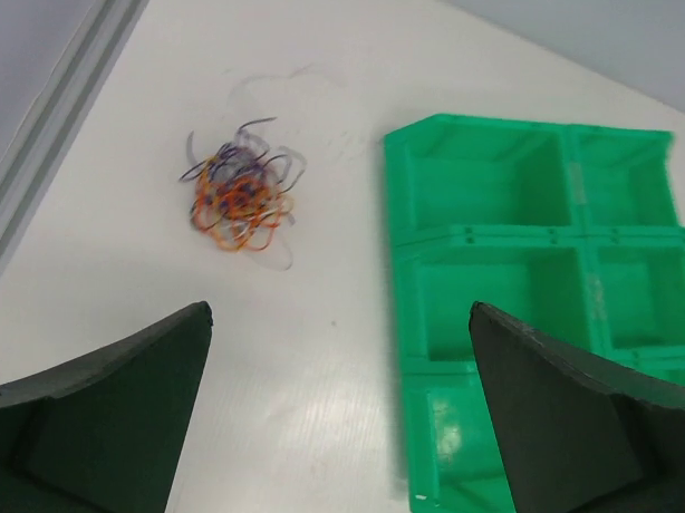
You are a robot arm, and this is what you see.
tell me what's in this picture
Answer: a two-fingered gripper is over a white surface with a tangled pile of thin, stringy strands on the left and a group of green open bins on the right.
Depth estimate for the surface at (299, 284), please. Answer in a sentence.
Answer: The camera is separated from the surface at (299, 284) by 43.4 centimeters.
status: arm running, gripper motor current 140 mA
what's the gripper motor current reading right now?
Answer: the gripper motor current is 140 mA.
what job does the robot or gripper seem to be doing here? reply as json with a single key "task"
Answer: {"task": "probably picking up loose stringy items and sorting them into bins"}
Guess how far the surface at (668, 89) is from the lens. Answer in a sentence.
Answer: In this image, the depth of the surface at (668, 89) is roughly 58.6 centimeters.
Work out how far the grey metal rail at pixel (63, 109) is from the camera's viewpoint. Answer in a sentence.
Answer: Measured from the camera, the grey metal rail at pixel (63, 109) is 44.5 centimeters away.
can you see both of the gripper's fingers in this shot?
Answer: yes, both are visible
